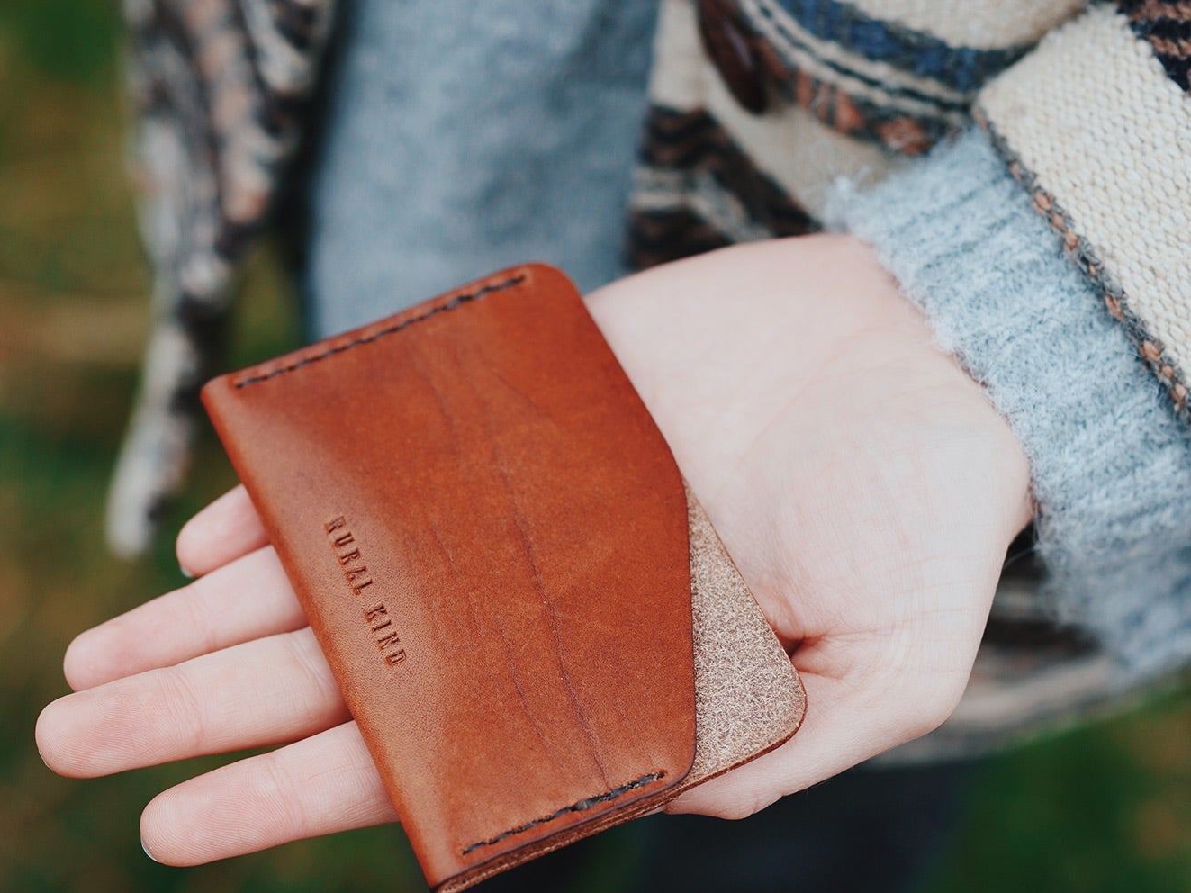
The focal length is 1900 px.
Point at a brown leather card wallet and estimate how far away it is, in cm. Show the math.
Position in the image: (506, 571)
Endpoints: (355, 333), (653, 808)
Size in pixels = √((653 - 355)² + (808 - 333)²) = 561 px
True size ≈ 9.6 cm
Distance = focal length × true size / size in pixels = 1900 × 9.6 / 561 = 32.5 cm
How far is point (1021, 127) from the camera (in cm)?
30.8
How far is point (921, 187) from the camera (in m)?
0.321
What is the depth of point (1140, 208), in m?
0.299
